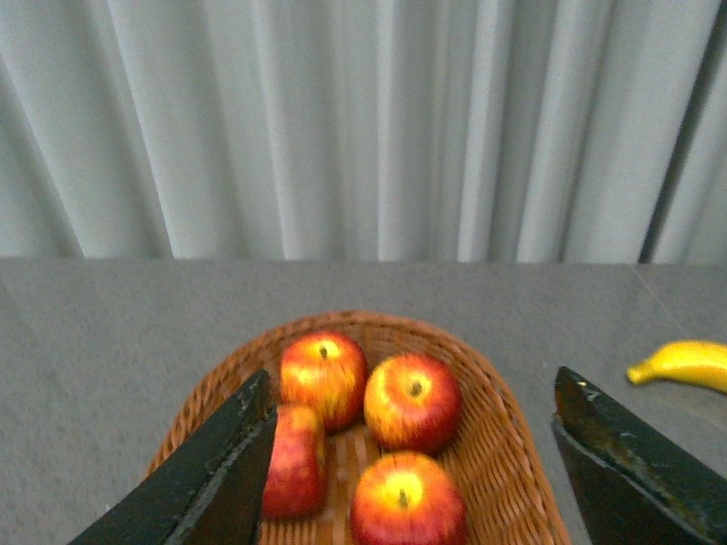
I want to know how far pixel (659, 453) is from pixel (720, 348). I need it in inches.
about 17.3 inches
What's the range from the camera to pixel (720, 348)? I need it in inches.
about 16.1 inches
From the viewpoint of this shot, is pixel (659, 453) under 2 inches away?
no
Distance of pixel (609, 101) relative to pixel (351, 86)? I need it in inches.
about 12.2 inches
